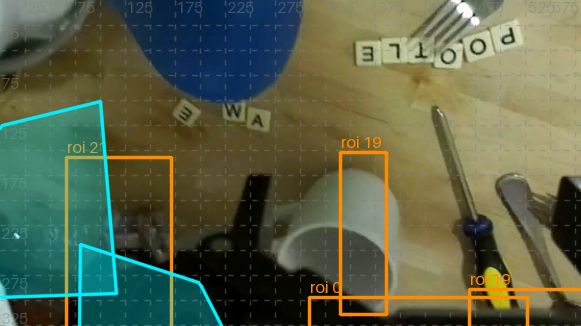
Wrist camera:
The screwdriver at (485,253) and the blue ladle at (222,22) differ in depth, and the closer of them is the blue ladle.
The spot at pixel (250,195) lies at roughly 14.3 centimeters from the camera.
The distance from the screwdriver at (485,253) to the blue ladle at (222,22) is 29.5 centimeters.
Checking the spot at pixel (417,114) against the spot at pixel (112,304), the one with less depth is the spot at pixel (112,304).
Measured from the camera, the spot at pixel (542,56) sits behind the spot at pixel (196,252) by 23.9 centimeters.
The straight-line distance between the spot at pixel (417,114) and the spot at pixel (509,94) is 6.7 centimeters.
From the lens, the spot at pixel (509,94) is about 37.2 centimeters away.
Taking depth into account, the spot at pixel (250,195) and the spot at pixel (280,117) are 28.6 centimeters apart.
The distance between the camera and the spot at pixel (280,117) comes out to 42.5 centimeters.
